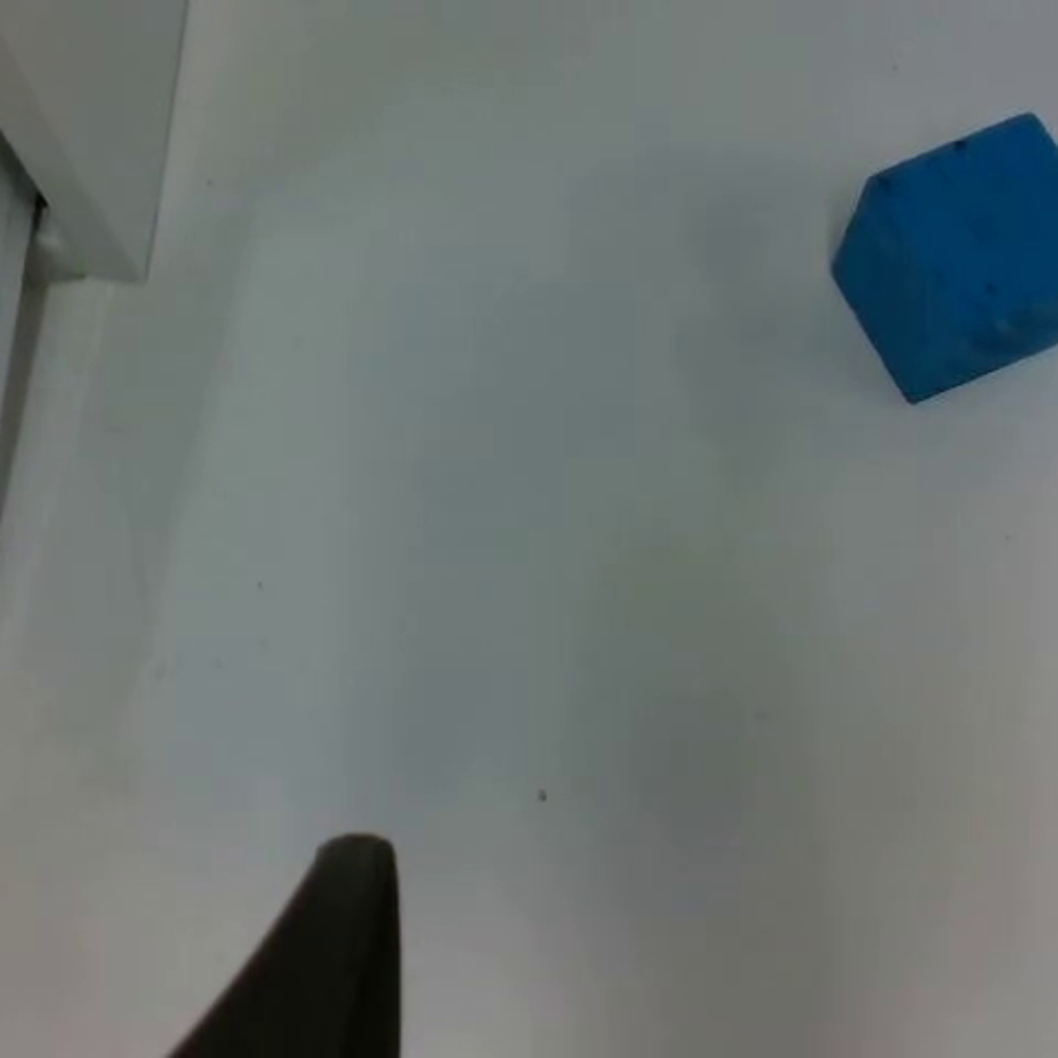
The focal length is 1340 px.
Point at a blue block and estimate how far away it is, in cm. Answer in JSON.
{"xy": [979, 247], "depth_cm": 35.0}
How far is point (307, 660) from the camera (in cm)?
37.7
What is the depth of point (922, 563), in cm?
37.5
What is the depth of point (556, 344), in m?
0.40
